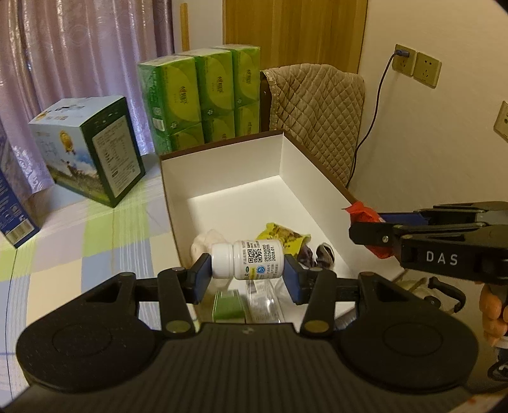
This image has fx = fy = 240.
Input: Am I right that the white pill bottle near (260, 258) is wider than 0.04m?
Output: No
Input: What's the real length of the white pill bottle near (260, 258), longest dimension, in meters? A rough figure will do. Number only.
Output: 0.04
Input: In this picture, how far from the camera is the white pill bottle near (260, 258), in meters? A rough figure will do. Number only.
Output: 0.14
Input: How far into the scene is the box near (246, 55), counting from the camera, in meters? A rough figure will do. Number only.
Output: 0.42
